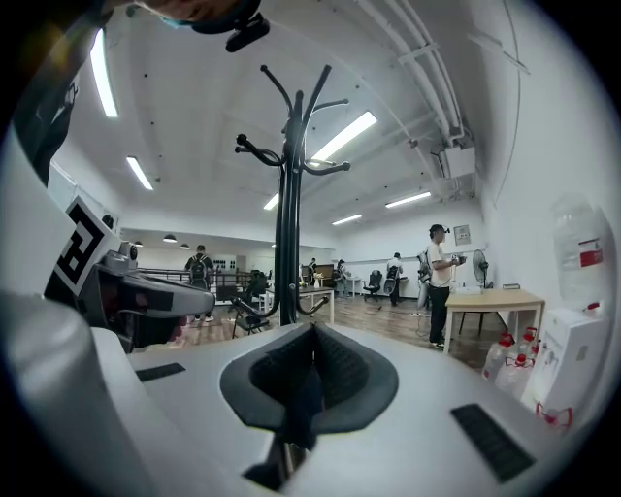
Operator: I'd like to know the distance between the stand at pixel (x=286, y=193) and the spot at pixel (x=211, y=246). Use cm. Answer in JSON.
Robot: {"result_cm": 574}
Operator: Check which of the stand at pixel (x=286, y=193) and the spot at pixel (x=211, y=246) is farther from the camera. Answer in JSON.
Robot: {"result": "spot at pixel (x=211, y=246)"}
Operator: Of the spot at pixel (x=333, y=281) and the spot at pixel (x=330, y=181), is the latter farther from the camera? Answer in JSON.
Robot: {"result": false}
